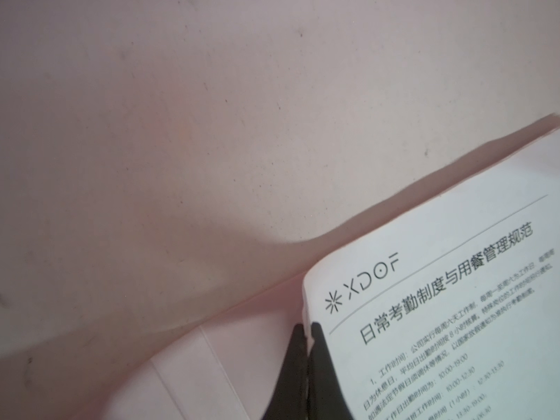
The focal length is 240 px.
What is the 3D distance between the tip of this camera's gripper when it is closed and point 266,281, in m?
0.03

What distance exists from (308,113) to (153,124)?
6.7 cm

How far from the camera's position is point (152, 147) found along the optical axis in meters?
0.10

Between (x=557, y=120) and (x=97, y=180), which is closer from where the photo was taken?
(x=97, y=180)

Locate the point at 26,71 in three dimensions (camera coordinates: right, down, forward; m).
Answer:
(-0.093, -0.048, 0.096)

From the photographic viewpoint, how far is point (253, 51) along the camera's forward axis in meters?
0.10

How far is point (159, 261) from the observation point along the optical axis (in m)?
0.11

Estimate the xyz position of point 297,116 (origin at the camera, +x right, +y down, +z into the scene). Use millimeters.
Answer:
(9, -41, 108)

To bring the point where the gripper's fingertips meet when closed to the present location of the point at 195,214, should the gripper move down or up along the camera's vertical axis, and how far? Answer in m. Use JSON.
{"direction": "up", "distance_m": 0.048}

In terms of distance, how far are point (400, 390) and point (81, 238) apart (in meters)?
0.16

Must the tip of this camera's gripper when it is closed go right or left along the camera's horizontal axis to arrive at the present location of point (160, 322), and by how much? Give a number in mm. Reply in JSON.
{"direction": "left", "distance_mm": 61}

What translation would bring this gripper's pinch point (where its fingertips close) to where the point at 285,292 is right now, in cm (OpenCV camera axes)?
(-0.6, -1.2, 2.1)

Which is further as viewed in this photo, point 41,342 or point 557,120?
point 557,120

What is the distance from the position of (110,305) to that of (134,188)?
0.155ft

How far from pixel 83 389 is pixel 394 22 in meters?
0.21

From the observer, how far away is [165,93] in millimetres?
102

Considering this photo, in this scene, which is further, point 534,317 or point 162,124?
point 534,317

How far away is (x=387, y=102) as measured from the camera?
0.369 feet

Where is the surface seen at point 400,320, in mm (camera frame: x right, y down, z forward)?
(62, 53, 115)

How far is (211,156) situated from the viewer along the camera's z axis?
0.11 meters

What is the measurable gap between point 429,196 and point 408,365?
0.276 feet

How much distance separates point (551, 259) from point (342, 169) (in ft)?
0.48

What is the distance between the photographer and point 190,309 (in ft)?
0.37

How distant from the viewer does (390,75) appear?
0.11 meters

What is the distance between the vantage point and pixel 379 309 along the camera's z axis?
11.3 centimetres
